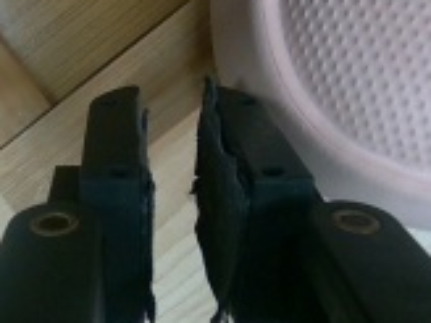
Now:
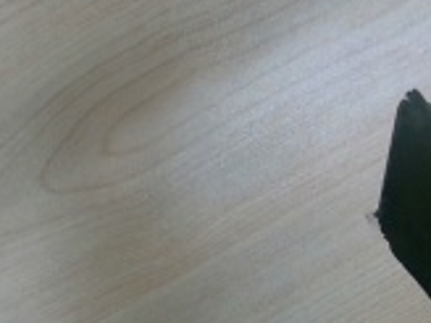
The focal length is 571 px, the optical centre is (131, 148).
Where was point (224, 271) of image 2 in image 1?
out of view
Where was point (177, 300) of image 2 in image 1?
out of view
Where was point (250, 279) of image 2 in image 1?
out of view
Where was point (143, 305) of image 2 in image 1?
out of view
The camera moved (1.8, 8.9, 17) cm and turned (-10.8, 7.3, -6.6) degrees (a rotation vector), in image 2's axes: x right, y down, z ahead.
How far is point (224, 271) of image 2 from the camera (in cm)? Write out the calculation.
Match in image 1: out of view, so can't triangulate
Depth by eye ≈ 17.8 cm
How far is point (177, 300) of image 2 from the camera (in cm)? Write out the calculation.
Match in image 1: out of view, so can't triangulate
Depth by eye ≈ 17.9 cm
